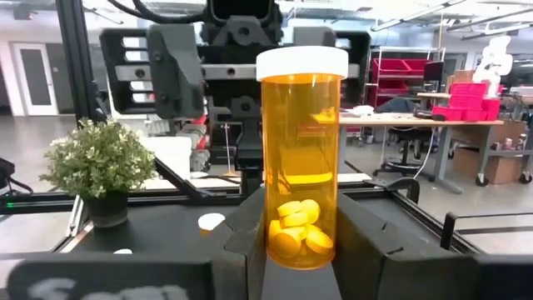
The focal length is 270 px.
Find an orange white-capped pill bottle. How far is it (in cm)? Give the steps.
Pixel: (302, 72)
Edge pixels: (302, 47), (302, 268)
Size in pixels = 268 − 47 = 221 px
Actual size ≈ 6.4 cm
Distance from the camera = focal length × actual size / size in pixels = 270 × 6.4 / 221 = 7.8 cm
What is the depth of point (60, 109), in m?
4.99
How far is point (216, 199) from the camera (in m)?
0.66
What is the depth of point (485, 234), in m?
2.05
